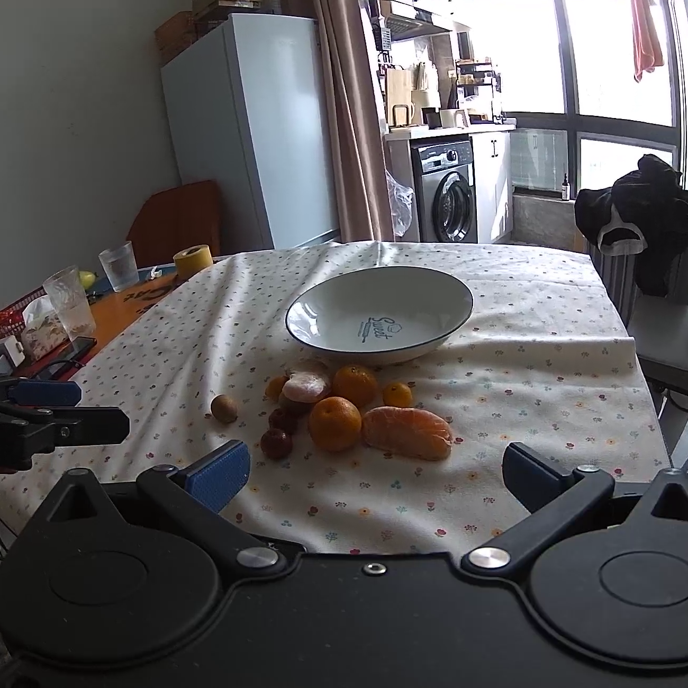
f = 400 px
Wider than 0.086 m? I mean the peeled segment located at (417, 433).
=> Nope
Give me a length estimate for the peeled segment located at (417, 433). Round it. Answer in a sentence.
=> The physical length of the peeled segment located at (417, 433) comes to roughly 0.07 m.
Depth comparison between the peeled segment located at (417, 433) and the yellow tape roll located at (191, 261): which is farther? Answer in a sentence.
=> For the peeled segment located at (417, 433) versus the yellow tape roll located at (191, 261), the deeper object is the yellow tape roll.
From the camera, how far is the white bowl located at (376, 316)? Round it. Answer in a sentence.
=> The white bowl located at (376, 316) sits 0.48 m from the camera.
